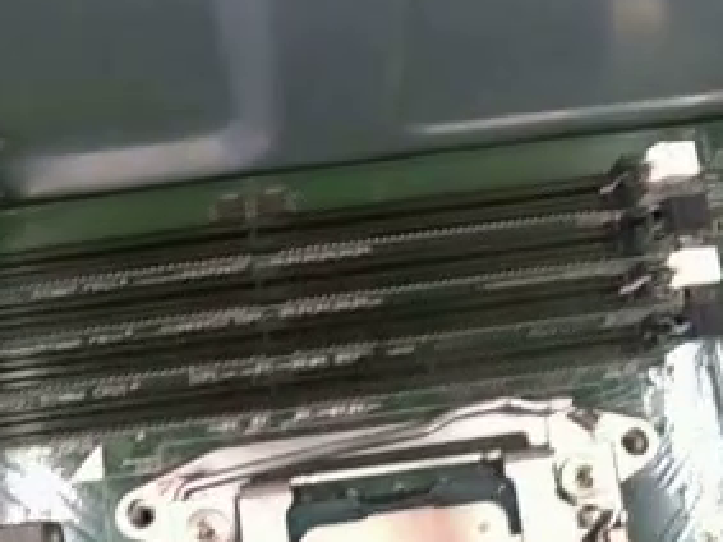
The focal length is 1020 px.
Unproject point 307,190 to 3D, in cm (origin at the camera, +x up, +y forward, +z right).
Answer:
(1.6, 20.2, -1.1)

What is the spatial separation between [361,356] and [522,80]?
0.194 feet

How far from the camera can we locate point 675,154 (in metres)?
0.190

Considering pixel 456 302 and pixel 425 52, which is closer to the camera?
pixel 425 52

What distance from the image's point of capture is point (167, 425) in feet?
0.625

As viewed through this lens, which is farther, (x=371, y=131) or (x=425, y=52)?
(x=371, y=131)

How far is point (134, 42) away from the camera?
0.157 m

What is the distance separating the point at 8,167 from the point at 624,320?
0.400ft

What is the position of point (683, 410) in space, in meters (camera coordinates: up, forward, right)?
(-0.027, 0.196, 0.063)

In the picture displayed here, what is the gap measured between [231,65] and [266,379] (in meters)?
0.059

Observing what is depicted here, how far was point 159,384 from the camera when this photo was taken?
192 mm

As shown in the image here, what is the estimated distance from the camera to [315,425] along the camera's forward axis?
191 mm

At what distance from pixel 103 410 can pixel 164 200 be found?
0.140 ft

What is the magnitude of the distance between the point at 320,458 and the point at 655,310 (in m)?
0.069

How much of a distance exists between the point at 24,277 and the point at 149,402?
34 millimetres

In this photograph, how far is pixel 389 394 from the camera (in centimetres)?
19.3

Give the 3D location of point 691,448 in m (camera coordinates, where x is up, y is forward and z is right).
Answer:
(-0.034, 0.194, 0.064)

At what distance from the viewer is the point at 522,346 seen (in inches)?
7.68

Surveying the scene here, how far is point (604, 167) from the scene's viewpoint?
8.07 inches

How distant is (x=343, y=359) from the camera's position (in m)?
0.195

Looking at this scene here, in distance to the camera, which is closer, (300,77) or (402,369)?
(300,77)
